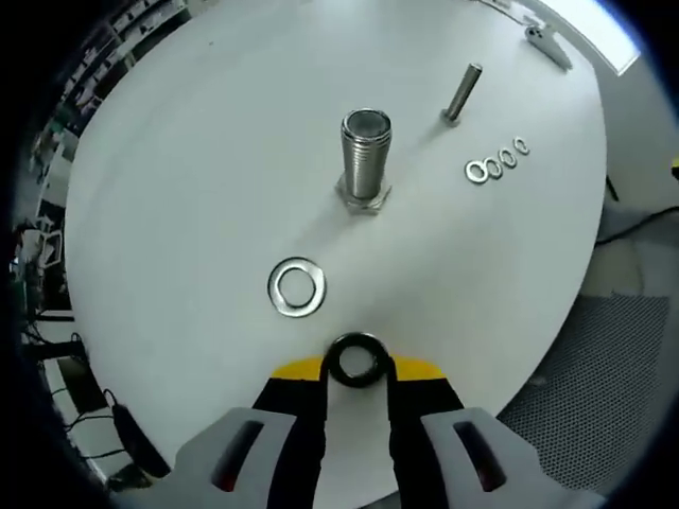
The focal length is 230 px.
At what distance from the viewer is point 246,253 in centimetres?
13.2

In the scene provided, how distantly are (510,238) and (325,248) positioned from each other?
130 mm

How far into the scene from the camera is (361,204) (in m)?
0.126

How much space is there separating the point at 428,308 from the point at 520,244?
87mm

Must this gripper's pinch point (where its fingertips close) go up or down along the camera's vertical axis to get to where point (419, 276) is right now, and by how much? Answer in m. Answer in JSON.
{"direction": "up", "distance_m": 0.040}

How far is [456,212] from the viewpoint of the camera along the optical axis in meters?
0.135

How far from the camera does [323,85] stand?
14.9 cm

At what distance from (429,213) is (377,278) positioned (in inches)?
2.07

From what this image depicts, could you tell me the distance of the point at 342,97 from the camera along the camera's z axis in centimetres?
14.7

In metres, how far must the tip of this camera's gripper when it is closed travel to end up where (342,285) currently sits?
0.036

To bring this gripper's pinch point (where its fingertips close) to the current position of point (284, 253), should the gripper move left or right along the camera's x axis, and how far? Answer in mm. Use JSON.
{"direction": "left", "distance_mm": 39}

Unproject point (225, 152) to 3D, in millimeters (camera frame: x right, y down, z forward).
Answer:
(-102, -84, 142)

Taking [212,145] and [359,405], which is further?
[212,145]

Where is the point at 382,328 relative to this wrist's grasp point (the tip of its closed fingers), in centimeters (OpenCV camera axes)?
(1.9, -1.0, 0.3)

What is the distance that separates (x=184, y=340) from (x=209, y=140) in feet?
0.540

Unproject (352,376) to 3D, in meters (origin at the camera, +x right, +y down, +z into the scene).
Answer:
(-0.001, 0.071, 0.122)

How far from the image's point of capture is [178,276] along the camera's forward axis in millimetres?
131

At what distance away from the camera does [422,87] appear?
0.490ft

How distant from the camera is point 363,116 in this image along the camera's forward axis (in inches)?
2.82

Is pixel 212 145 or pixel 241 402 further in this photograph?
pixel 212 145

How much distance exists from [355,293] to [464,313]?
70mm

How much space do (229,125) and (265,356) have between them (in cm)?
18.4

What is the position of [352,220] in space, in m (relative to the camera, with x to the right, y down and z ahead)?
(-0.001, -0.023, 0.135)

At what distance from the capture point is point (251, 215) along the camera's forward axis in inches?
5.33
